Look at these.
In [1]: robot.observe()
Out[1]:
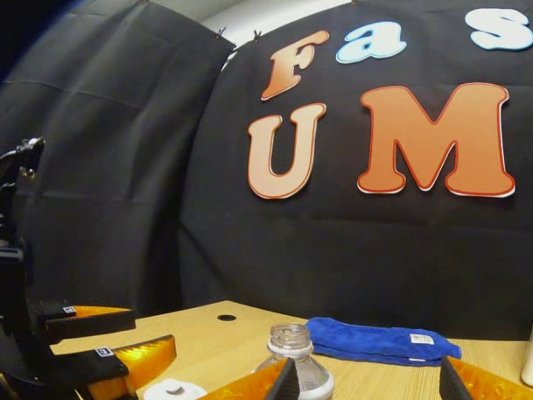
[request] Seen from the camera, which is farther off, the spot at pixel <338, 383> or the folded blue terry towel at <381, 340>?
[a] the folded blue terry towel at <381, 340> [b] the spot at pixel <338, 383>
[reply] a
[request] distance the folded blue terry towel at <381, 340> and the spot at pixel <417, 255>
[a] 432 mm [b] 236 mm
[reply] b
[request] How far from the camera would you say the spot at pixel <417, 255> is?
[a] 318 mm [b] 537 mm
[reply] b
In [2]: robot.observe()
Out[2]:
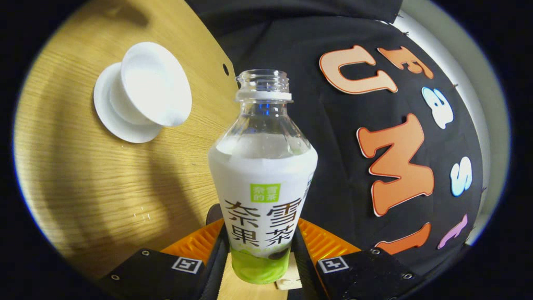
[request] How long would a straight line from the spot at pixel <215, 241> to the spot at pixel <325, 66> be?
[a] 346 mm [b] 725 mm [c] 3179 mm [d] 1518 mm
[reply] b
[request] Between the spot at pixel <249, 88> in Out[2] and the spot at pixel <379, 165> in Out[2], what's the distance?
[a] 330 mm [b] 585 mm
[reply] b
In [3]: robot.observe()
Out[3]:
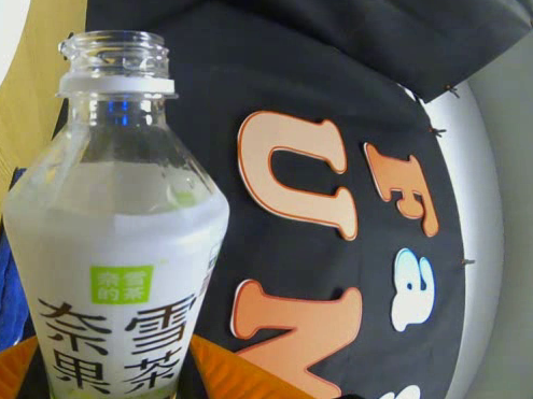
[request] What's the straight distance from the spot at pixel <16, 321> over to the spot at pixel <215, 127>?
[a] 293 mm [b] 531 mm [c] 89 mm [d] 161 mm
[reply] b
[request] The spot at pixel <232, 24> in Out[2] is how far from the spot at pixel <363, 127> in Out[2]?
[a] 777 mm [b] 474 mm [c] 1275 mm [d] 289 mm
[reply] a
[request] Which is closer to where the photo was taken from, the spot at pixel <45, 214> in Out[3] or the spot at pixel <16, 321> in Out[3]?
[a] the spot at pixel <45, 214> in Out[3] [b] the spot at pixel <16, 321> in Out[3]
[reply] a
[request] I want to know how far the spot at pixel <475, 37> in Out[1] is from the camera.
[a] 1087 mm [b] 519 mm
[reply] b
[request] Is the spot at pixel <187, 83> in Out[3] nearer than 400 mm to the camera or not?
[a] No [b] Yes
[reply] a
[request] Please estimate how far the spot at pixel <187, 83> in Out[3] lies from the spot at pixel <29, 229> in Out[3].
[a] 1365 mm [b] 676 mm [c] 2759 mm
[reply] b
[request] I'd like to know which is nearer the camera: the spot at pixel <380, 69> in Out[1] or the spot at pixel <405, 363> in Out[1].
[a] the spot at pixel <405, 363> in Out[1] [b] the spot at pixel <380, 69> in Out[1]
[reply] a
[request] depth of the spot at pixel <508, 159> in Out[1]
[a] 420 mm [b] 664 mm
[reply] a
